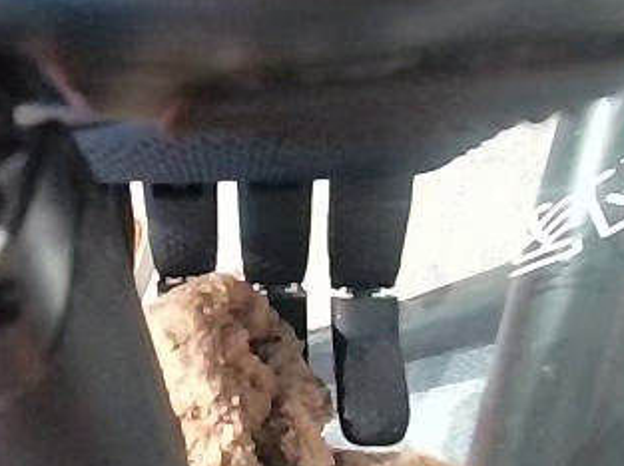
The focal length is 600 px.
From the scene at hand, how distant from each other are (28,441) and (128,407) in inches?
0.44

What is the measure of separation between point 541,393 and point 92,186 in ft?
0.562

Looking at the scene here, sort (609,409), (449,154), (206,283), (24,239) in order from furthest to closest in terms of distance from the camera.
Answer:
1. (609,409)
2. (206,283)
3. (449,154)
4. (24,239)

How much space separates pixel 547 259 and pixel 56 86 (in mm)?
183

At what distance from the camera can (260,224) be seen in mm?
139

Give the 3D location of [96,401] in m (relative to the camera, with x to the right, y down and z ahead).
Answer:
(-0.021, 0.016, 0.054)

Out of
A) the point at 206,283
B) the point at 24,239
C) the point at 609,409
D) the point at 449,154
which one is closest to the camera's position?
the point at 24,239

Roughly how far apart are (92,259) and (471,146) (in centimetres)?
4.6

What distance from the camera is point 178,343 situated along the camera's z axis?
10.4cm

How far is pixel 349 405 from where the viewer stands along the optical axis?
132 mm

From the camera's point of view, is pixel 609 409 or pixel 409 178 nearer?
pixel 409 178

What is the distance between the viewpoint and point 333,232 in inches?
5.44

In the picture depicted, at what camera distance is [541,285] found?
0.670 ft

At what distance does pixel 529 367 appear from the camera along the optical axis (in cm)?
19.7

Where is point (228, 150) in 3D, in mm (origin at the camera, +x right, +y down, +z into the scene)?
(-10, -10, 73)

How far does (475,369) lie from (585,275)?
45 mm

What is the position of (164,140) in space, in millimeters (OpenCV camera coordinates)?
(-17, -11, 70)

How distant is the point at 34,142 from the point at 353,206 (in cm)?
8.8

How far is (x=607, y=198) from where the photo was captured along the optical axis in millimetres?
200

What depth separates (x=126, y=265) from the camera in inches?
2.49

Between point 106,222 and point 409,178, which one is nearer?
point 106,222

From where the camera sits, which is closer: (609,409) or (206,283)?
(206,283)

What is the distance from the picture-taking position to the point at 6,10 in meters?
0.045
